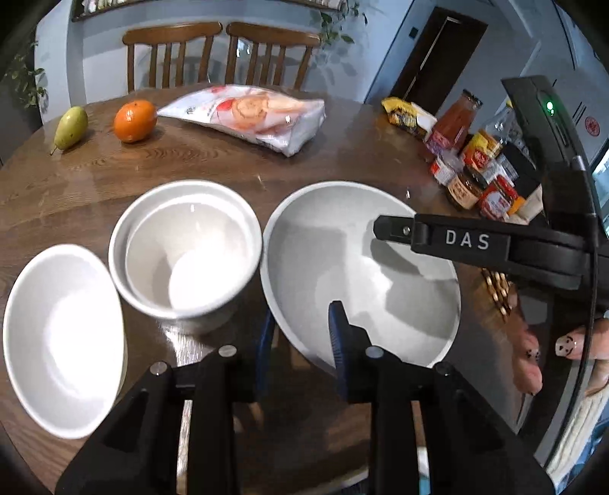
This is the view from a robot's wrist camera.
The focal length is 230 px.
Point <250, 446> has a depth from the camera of 10.3 centimetres.
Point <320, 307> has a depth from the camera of 15.4 centimetres.
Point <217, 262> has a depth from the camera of 15.9 centimetres.
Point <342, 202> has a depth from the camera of 17.2 centimetres.
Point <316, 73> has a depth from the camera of 106.5 centimetres.
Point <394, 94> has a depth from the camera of 268.8 centimetres.
